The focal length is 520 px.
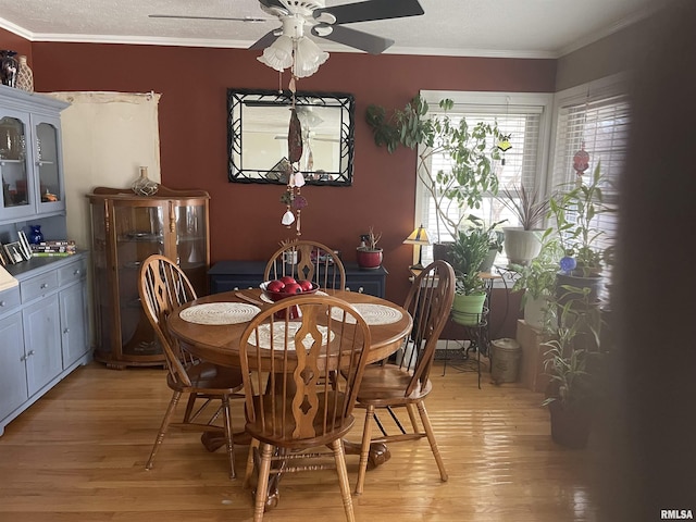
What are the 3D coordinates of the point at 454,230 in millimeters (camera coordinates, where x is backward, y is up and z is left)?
(-3748, 222, -759)

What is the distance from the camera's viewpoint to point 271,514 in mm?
2043

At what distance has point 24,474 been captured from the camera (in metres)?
2.27

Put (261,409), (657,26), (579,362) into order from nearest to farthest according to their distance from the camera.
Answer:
(657,26)
(579,362)
(261,409)

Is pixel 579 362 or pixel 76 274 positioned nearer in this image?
pixel 579 362

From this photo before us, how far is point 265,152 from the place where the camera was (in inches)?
141

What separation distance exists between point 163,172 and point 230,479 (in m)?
2.18

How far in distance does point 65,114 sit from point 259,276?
1710 millimetres

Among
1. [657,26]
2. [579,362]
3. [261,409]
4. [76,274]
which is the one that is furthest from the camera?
[76,274]

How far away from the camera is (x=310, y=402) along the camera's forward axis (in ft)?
5.82

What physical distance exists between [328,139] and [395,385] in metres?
1.92

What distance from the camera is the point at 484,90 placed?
11.8 feet

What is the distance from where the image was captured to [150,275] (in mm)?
2426

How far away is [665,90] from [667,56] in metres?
0.02

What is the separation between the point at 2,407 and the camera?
255cm

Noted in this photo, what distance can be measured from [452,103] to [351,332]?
2.04 m

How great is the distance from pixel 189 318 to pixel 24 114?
1.72 metres

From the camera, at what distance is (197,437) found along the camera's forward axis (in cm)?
261

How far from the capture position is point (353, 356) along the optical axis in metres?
1.86

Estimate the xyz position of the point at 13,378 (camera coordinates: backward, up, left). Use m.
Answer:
(-2.64, -0.59, 1.69)

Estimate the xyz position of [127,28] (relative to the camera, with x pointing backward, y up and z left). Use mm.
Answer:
(-3221, 1428, 1354)

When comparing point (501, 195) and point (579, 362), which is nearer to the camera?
point (579, 362)
